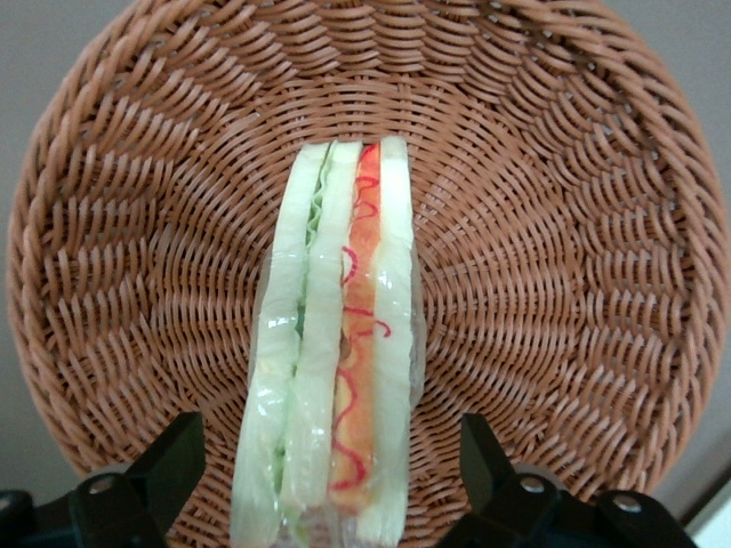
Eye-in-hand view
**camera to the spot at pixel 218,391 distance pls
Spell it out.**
Two hundred thirty-four millimetres

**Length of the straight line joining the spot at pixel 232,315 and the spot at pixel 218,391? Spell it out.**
Forty-three millimetres

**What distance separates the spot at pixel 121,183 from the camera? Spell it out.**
One hundred ninety-six millimetres

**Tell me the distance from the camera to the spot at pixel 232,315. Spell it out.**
Two hundred twenty-four millimetres

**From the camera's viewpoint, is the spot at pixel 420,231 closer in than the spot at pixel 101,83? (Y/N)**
N

